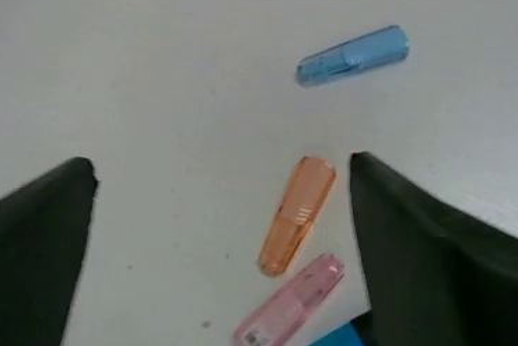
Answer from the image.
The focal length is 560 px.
Would the NumPy slice img[:, img.shape[1] // 2:] include the blue marker at <382, 48>? yes
Scrolling through this picture from its upper end, which of the blue marker at <382, 48> or the orange marker at <314, 175> do you come across first? the blue marker
